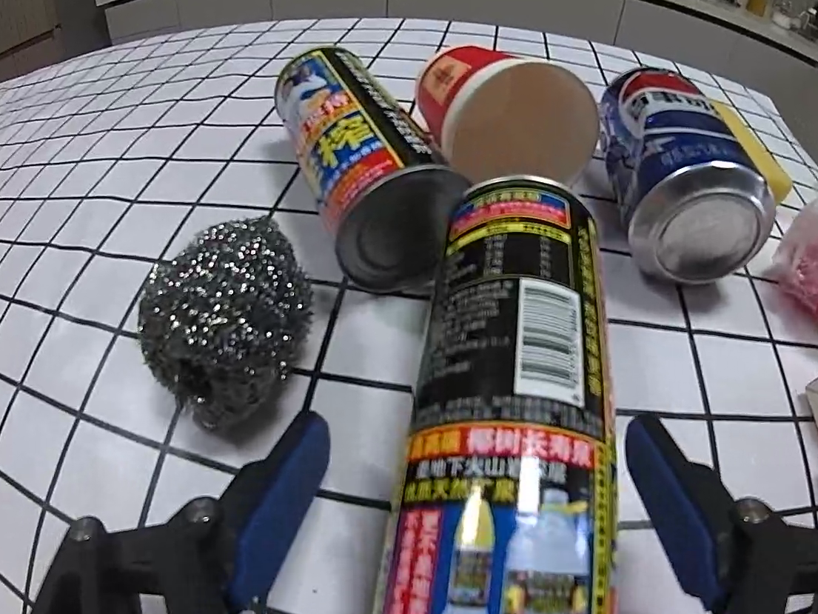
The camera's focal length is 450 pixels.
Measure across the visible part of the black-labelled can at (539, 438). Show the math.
Actual size ≈ 4.4 cm
Endpoints: (411, 419), (615, 450)
Size in pixels = √((615 - 411)² + (450 - 419)²) = 206 px
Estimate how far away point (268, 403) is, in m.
0.135
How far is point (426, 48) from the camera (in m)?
0.336
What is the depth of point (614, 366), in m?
0.157
